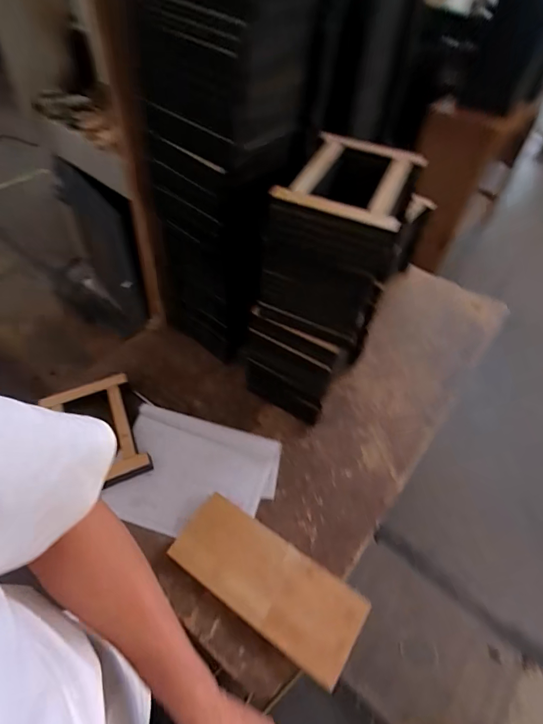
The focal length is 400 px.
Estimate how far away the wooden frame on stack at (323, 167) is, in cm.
62.5
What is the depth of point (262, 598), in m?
0.64
